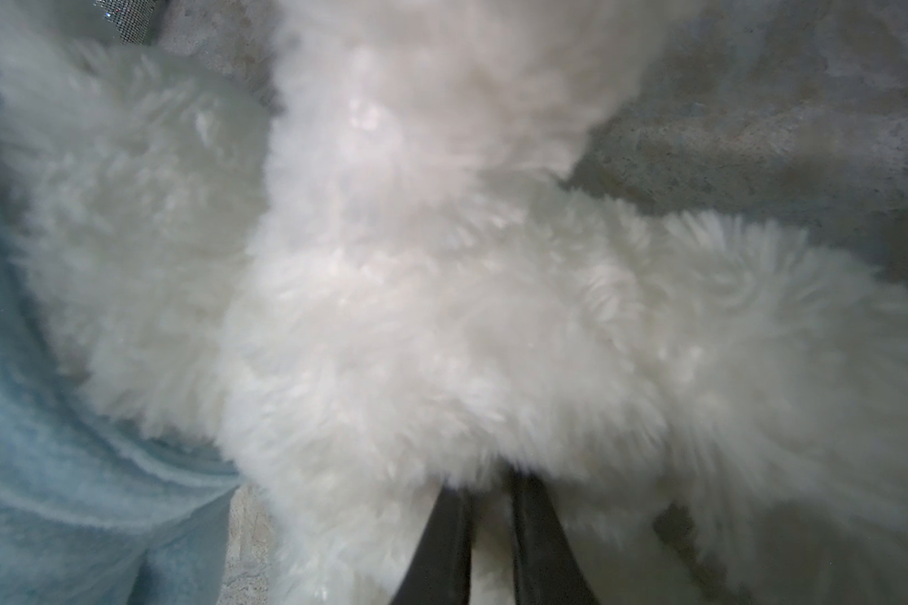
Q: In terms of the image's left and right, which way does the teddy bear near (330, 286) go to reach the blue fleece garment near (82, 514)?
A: left
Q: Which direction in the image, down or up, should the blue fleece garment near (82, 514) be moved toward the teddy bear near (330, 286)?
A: up
